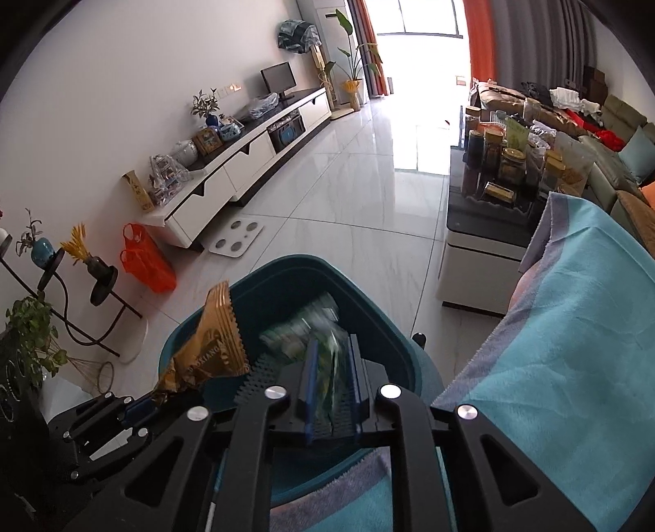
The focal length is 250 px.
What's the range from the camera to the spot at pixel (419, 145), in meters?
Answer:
1.690 meters or so.
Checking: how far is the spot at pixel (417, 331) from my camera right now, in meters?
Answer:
Maybe 0.844 meters.
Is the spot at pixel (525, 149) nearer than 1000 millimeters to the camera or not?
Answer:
Yes
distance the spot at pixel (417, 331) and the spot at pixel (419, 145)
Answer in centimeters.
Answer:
roughly 158.2 centimeters
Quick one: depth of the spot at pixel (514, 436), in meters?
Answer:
Roughly 0.075 meters.
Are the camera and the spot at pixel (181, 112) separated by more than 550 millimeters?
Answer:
Yes
